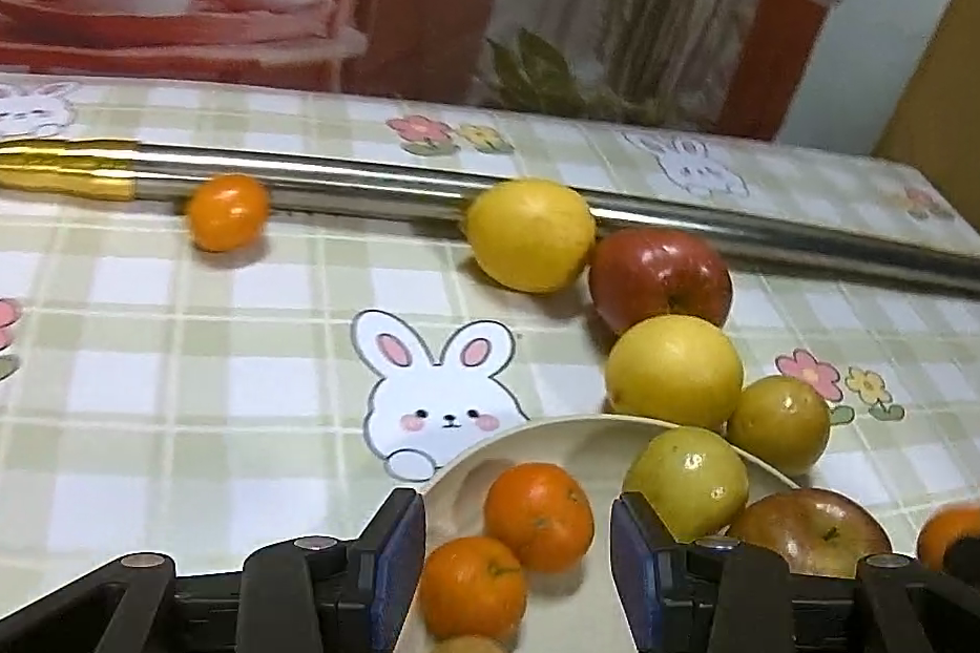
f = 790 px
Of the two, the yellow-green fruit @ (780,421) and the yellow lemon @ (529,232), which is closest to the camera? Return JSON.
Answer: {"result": "yellow-green fruit"}
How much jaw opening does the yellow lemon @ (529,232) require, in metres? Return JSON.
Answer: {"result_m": 0.060}
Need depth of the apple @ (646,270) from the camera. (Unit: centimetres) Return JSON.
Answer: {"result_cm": 34.5}
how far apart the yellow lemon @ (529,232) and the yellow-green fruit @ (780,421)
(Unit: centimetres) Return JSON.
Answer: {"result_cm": 14.0}
